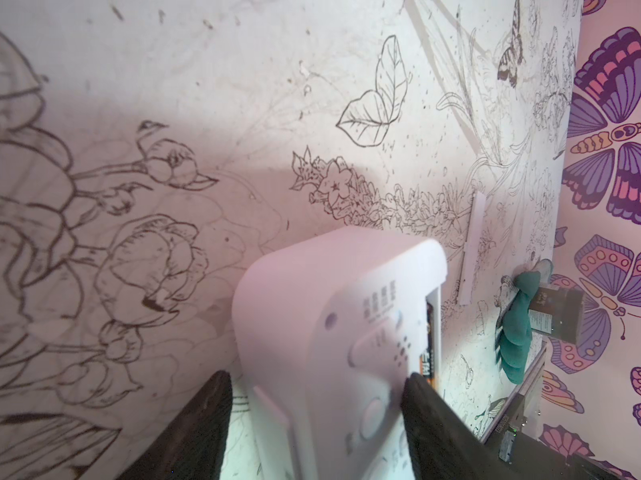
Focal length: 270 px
[request] camera to the point at x=78, y=419 distance pls
1: 3.6 cm
2: 1.7 cm
3: 15.2 cm
4: 7.4 cm
[reply] 4
[request] Identify the one closer to the camera: the point at x=523, y=238 or the point at x=179, y=391.
1: the point at x=523, y=238
2: the point at x=179, y=391
[reply] 2
[request] How far into the scene is the point at x=117, y=110, counting from the camera?
1: 7.2 cm
2: 12.0 cm
[reply] 1
